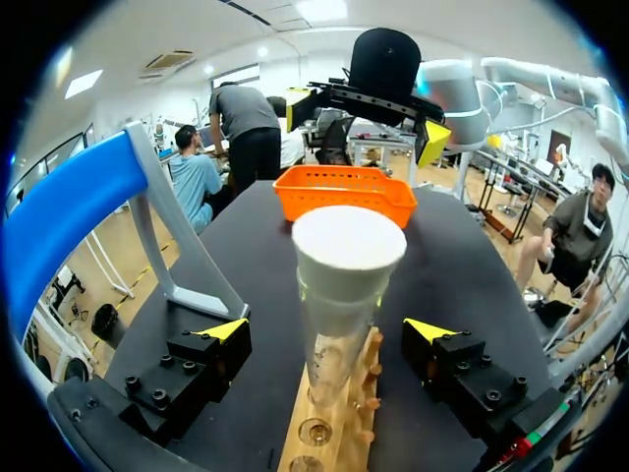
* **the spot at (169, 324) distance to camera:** 24 cm
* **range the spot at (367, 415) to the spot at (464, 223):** 49 cm
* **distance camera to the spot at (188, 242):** 18 cm
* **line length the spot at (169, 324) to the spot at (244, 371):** 15 cm
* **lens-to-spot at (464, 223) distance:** 45 cm
